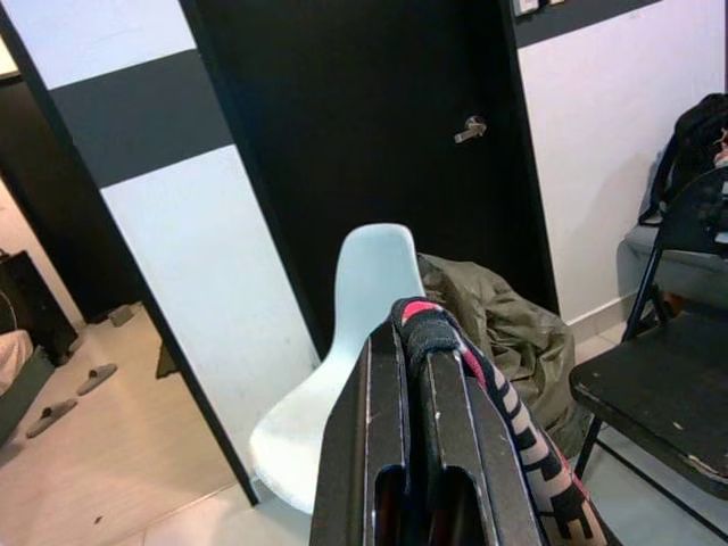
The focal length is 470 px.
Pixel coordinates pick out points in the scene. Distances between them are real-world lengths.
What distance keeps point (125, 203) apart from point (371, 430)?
1115 millimetres

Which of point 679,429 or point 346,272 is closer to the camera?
point 679,429

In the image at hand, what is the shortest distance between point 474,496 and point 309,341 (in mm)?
1225

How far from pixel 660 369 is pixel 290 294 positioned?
864 mm

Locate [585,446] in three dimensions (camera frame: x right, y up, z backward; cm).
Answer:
(50.6, -40.8, -106.3)

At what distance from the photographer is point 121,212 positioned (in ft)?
3.39

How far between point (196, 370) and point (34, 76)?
2.360 feet

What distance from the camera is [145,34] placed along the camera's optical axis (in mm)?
911

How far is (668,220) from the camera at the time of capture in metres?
1.01

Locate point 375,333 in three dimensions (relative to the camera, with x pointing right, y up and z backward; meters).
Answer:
(0.002, -0.015, -0.111)

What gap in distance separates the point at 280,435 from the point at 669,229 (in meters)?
0.96

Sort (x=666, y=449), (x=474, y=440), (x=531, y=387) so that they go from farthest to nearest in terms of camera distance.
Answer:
(x=531, y=387)
(x=666, y=449)
(x=474, y=440)

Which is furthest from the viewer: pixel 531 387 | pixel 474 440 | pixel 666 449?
pixel 531 387

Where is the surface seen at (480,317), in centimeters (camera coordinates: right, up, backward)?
(27.9, -11.6, -113.7)

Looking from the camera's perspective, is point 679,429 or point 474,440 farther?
point 679,429

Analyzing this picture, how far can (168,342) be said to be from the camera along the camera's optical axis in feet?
3.76

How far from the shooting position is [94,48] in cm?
88.8

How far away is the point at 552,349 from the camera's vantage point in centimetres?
116.4

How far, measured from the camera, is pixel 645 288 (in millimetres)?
1042

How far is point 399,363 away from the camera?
0.08m

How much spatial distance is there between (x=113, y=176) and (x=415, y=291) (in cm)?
67.7

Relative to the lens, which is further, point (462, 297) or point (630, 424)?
point (462, 297)

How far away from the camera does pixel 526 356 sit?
116.0 cm
